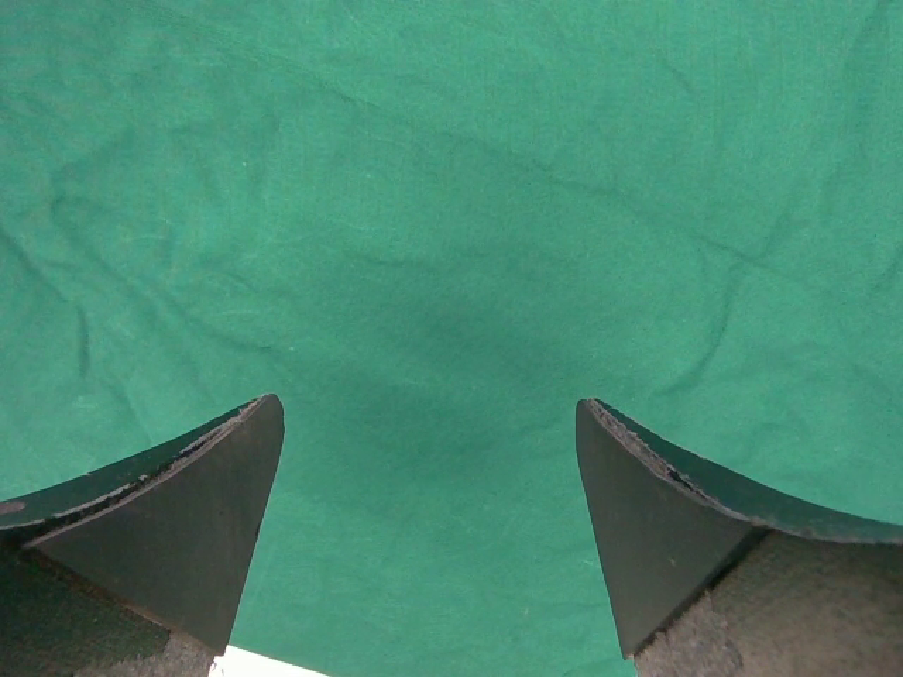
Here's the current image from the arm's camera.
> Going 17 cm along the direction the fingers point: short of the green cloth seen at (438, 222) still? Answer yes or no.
No.
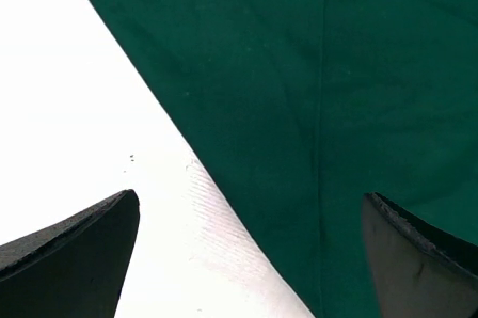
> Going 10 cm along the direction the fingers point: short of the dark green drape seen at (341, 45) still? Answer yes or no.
Yes.
